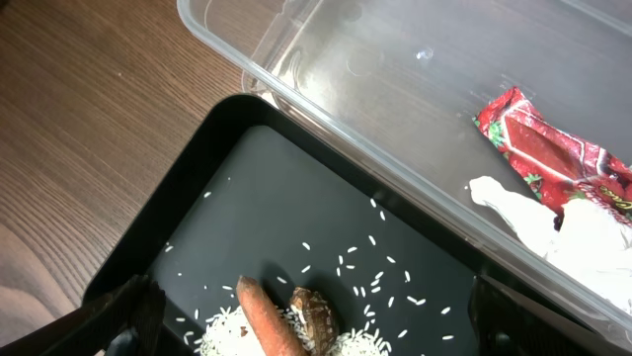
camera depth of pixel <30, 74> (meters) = 0.274
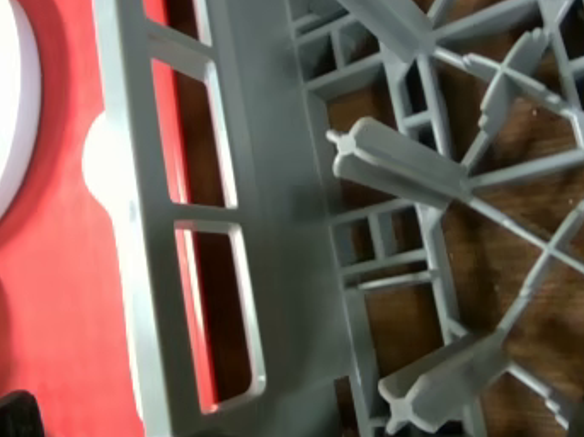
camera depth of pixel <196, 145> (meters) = 0.250
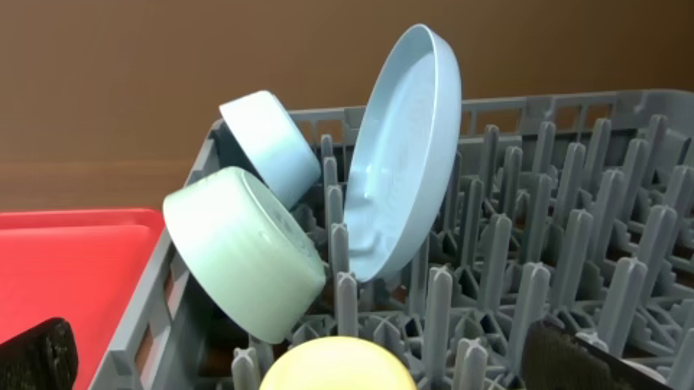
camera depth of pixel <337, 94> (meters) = 0.595
